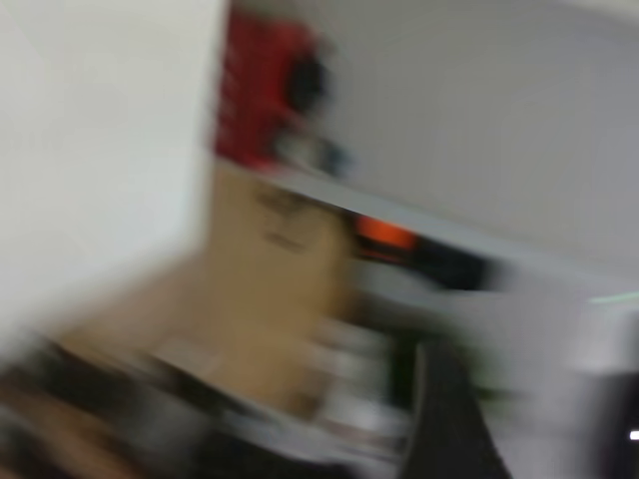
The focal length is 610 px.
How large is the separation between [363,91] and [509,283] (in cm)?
127.4

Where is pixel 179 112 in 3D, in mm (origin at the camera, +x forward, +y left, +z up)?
(715, 171, 157)

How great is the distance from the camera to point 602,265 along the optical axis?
151.7 cm

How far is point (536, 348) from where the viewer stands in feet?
8.42

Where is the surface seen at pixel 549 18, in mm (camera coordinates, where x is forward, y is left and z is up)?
(1366, -494, 506)

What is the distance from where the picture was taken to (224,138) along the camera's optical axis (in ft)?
4.97

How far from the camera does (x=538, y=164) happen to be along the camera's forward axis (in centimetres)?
148.2

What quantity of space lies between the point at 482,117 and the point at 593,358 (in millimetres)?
1438

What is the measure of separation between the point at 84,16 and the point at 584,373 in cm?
246.4

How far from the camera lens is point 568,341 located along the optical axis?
2.49m

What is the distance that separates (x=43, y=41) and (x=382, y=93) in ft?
3.72

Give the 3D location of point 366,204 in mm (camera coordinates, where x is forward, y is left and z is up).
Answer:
(1685, -113, 118)

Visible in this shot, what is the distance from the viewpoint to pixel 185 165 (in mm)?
773

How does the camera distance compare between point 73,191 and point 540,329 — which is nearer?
point 73,191

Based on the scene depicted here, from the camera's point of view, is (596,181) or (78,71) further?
(596,181)

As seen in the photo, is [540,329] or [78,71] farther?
[540,329]

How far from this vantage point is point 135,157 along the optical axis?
0.67 meters

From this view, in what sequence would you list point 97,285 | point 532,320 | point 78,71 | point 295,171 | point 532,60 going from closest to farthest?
point 78,71 → point 97,285 → point 532,60 → point 295,171 → point 532,320

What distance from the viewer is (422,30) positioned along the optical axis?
145.8 cm

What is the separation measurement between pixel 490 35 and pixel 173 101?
3.160 feet

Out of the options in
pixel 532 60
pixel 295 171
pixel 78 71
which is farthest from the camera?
pixel 295 171

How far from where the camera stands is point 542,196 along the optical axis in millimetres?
1507

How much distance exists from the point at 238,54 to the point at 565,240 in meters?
0.91
